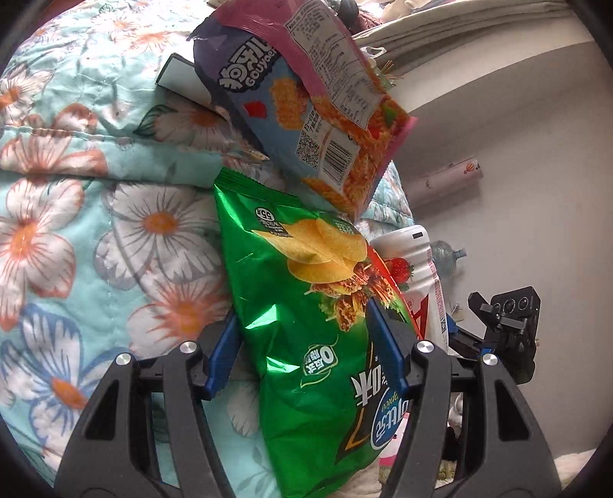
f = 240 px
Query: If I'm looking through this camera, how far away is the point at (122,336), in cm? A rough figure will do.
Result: Estimated at 7 cm.
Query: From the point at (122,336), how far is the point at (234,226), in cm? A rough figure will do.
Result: My estimate is 7 cm.
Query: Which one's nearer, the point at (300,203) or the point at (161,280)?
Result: That's the point at (161,280).
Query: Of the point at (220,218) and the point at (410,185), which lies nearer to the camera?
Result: The point at (220,218).
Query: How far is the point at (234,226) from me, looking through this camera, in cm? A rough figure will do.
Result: The depth is 11 cm.
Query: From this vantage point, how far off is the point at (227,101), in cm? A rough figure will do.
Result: Depth: 10 cm.
